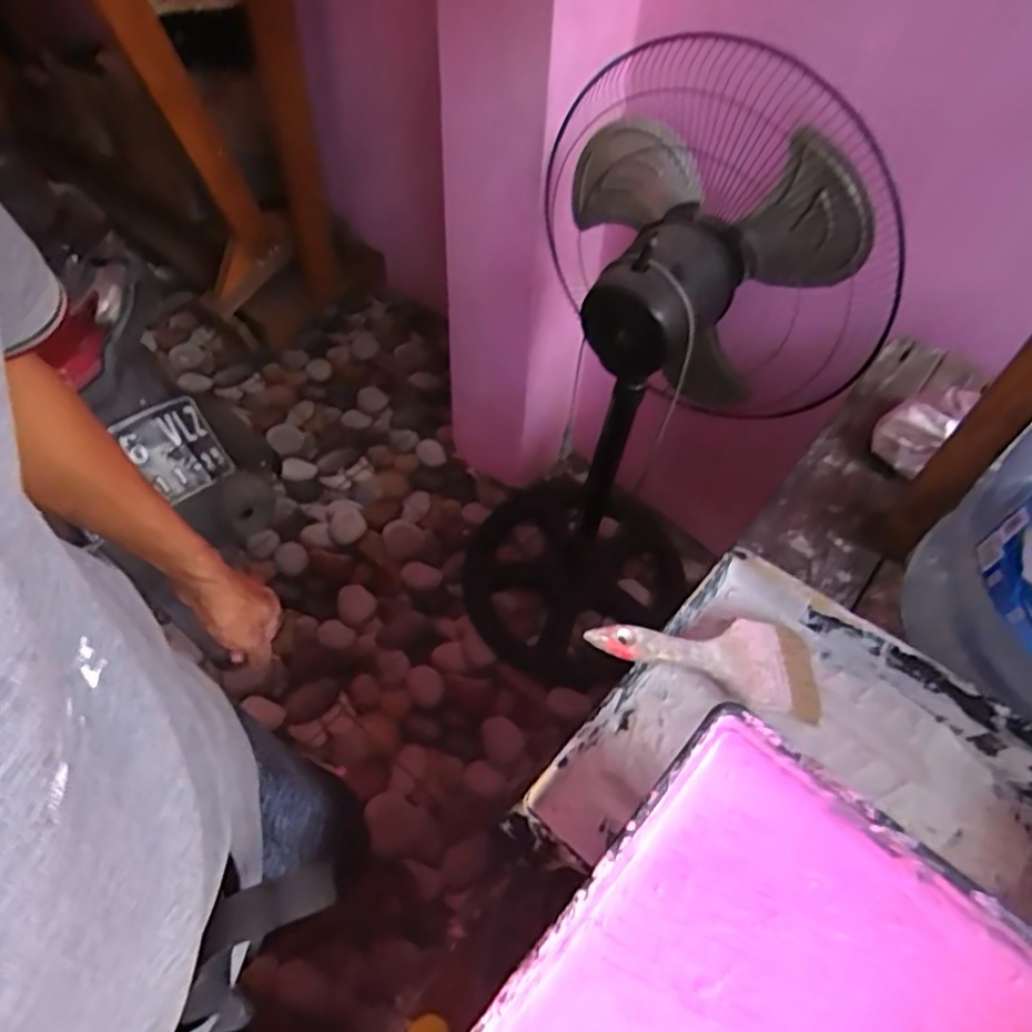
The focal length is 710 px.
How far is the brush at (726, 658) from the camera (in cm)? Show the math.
Opposite edges: (583, 632), (820, 721)
Physical size parallel to the image plane ≈ 19.3 cm
Size in the image = sqrt((820 - 583)^2 + (721 - 632)^2) = 253 px
Depth = focal length * physical size / size in the image = 710 * 19.3 / 253 = 54.2 cm
